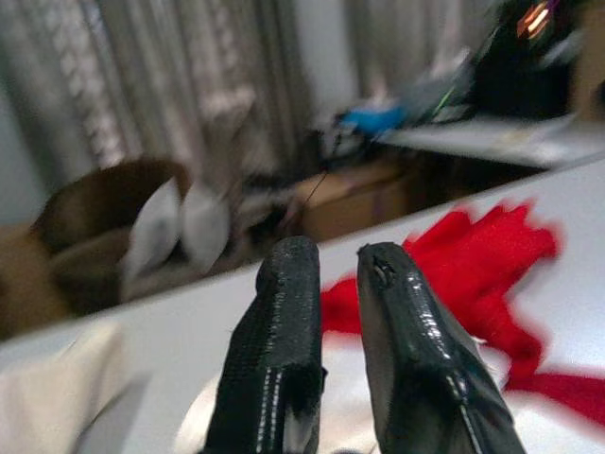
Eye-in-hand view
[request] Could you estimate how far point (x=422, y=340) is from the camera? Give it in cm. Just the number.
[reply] 6.2
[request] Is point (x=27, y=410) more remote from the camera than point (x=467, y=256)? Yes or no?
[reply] no
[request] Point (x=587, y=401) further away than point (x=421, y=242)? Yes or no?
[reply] no
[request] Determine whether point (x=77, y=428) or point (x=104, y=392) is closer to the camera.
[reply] point (x=77, y=428)
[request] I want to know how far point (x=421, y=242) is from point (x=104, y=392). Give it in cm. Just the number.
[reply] 42.9
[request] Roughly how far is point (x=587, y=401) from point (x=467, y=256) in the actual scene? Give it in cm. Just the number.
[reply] 21.1
